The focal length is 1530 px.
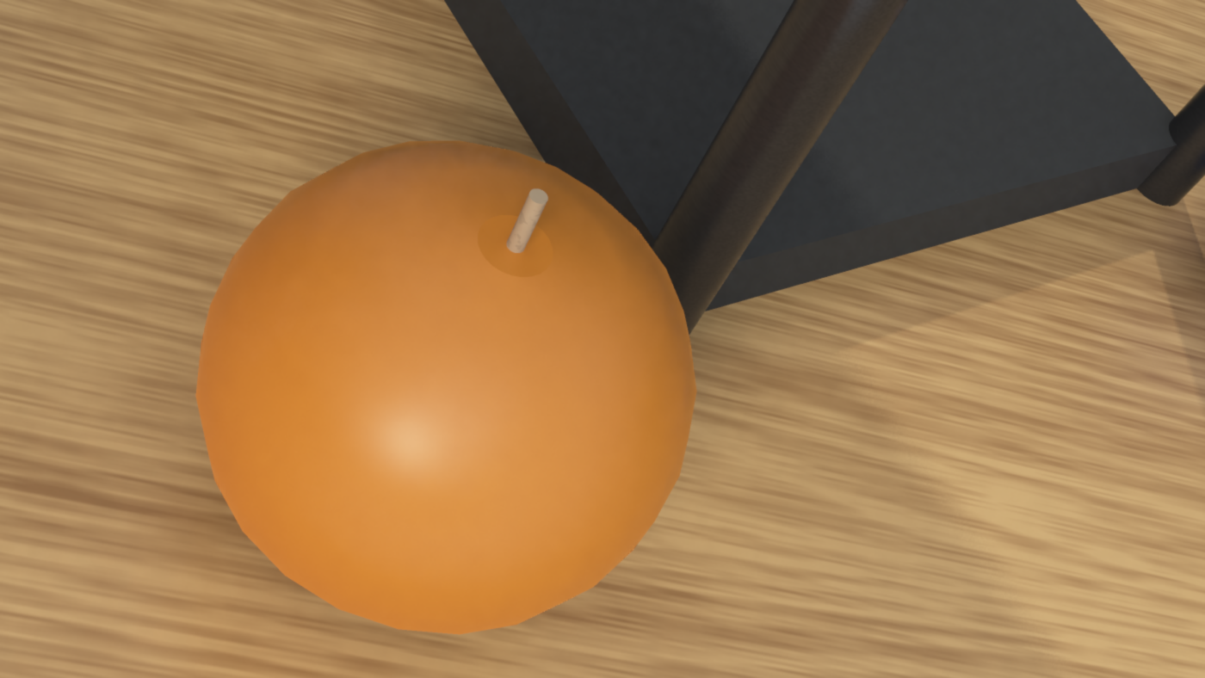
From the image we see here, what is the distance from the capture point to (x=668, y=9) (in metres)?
0.325

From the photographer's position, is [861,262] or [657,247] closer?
[657,247]

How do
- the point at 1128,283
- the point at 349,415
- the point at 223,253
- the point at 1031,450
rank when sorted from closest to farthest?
the point at 349,415 < the point at 223,253 < the point at 1031,450 < the point at 1128,283

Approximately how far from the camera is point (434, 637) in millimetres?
239

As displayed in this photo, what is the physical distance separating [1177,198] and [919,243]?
83 millimetres

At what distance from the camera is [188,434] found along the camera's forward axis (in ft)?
0.806

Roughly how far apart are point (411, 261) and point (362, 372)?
0.016 metres

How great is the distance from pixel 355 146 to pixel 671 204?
6.2 cm

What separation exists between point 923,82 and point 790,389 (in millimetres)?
88

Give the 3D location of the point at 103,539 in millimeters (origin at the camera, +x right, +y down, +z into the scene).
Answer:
(-75, 30, 230)

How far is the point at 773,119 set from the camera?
23.9 cm

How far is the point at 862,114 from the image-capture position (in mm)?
326

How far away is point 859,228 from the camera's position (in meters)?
0.305

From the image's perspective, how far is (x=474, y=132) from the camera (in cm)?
30.7

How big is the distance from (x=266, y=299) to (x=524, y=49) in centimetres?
12.1

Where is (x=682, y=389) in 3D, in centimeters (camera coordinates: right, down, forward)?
(1.1, 0.7, 21.4)

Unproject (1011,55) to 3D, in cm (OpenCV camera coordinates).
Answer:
(9.6, -6.7, 35.8)

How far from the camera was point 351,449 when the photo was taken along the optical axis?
7.58 inches

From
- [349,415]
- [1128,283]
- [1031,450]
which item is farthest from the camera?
[1128,283]

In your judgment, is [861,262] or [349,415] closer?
[349,415]

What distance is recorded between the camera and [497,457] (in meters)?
0.193

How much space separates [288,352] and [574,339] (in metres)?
0.037

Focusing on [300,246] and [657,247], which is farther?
[657,247]
